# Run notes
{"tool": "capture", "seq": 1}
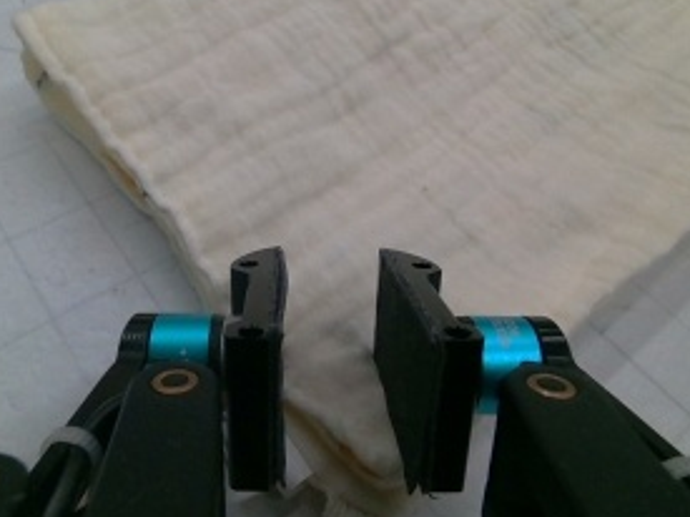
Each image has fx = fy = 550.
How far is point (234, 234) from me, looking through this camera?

About 12.6 cm.

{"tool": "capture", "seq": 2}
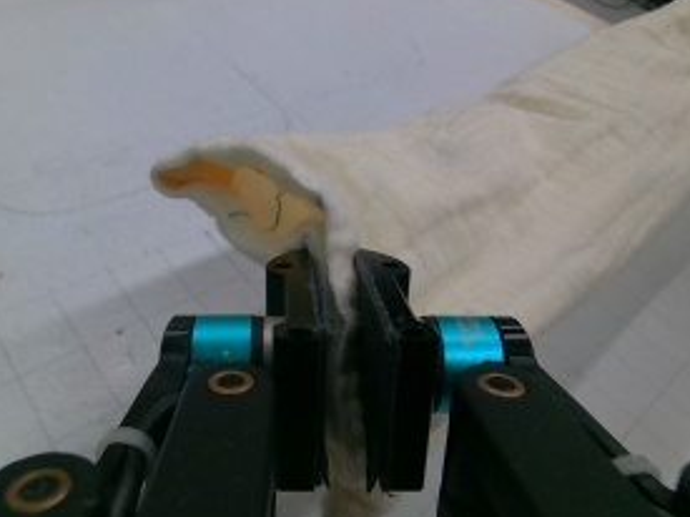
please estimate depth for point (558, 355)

About 20.7 cm.

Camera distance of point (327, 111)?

About 28.5 cm.

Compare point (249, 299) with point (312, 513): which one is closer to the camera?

Point (312, 513).

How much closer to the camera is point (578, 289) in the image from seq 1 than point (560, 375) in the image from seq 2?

6.1 cm.

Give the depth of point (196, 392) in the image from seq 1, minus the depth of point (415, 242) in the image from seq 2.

-7.4 cm.

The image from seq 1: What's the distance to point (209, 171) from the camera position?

About 13.1 cm.

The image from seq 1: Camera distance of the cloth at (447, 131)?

About 16.3 cm.

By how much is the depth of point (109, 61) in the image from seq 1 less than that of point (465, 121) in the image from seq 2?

5.8 cm.

